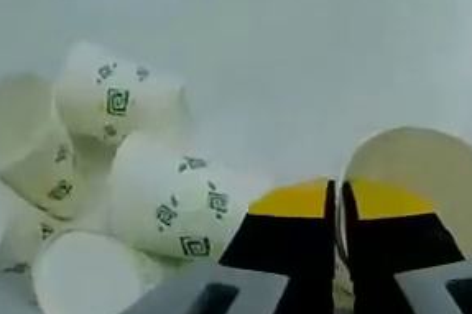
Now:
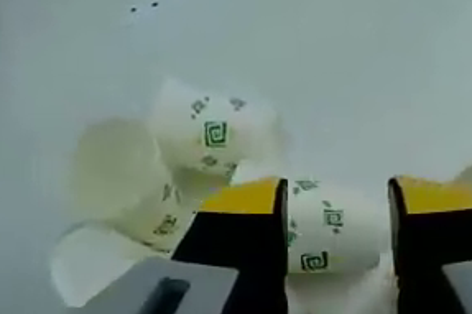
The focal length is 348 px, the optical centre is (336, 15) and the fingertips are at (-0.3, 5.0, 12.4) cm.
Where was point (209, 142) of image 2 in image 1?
[111, 109]
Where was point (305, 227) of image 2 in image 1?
[184, 207]
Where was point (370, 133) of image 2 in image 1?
[281, 122]
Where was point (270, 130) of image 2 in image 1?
[172, 104]
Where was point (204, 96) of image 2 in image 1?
[112, 62]
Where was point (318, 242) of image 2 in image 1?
[198, 226]
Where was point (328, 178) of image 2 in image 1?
[221, 160]
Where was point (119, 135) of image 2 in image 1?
[23, 91]
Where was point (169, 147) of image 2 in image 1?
[72, 111]
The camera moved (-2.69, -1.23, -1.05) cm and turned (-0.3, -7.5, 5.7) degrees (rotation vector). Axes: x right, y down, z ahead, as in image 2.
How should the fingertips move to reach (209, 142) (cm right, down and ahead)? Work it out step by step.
In image 1: (111, 109)
Lens distortion: too large to triangulate
Depth by eye ≈ 20.4 cm
Right of the camera ≈ -8.2 cm
Down from the camera ≈ 8.2 cm
Offset = (right, down, depth) − fingertips = (-8.2, 8.2, 20.4) − (-0.3, 5.0, 12.4) = (-7.9, 3.2, 8.0) cm
If I closed now, would that point be between the fingertips? no
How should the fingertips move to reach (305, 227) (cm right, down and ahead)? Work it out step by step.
In image 1: (184, 207)
Lens distortion: too large to triangulate
Depth by eye ≈ 15.3 cm
Right of the camera ≈ -1.6 cm
Down from the camera ≈ 10.8 cm
Offset = (right, down, depth) − fingertips = (-1.6, 10.8, 15.3) − (-0.3, 5.0, 12.4) = (-1.3, 5.8, 2.9) cm
If I closed now, would that point be between the fingertips? no
